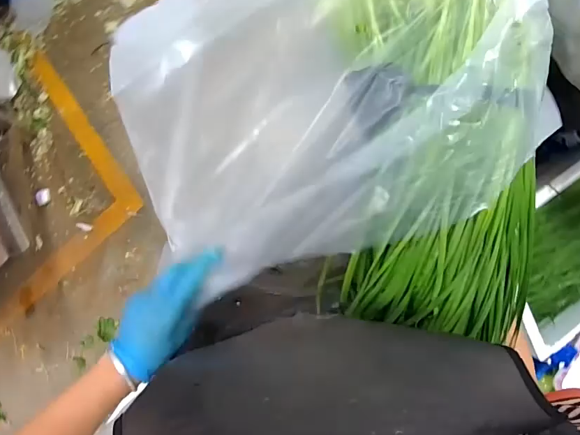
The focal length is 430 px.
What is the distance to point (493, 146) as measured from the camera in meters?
0.325

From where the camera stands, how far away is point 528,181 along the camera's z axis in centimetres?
36.2

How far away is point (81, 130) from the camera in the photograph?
55.60 inches

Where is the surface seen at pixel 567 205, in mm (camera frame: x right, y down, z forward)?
(821, -47, 1086)

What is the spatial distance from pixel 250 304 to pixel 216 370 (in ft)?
0.693

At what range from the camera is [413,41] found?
329 millimetres

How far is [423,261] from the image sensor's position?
0.359 meters

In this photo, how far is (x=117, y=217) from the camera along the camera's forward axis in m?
1.409

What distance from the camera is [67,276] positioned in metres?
1.412

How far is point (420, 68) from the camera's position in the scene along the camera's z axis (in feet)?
1.080

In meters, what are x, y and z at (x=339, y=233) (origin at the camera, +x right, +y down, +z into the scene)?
(0.043, 0.014, 0.372)

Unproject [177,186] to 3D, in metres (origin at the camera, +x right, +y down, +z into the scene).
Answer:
(-0.116, -0.033, 0.434)

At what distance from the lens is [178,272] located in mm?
438

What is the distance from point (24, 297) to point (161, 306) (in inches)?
51.31

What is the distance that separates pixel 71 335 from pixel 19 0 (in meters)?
1.321
